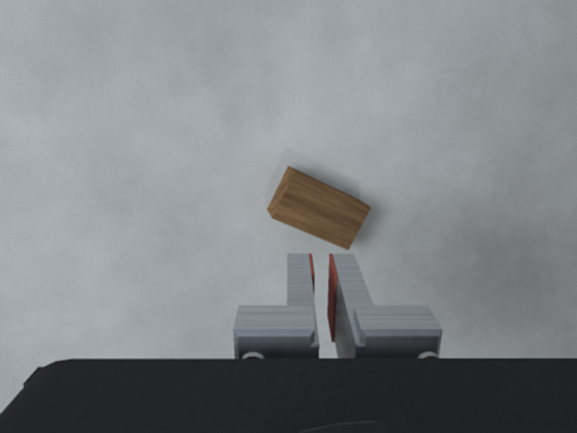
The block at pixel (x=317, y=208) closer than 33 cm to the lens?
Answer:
Yes
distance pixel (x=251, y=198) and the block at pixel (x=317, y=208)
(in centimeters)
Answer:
3.5 cm
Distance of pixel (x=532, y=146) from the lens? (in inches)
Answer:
9.3 in
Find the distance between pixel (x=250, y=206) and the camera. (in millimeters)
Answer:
208 mm
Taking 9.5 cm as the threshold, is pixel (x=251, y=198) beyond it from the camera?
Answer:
Yes
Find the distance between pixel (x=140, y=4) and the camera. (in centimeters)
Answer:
17.1 cm
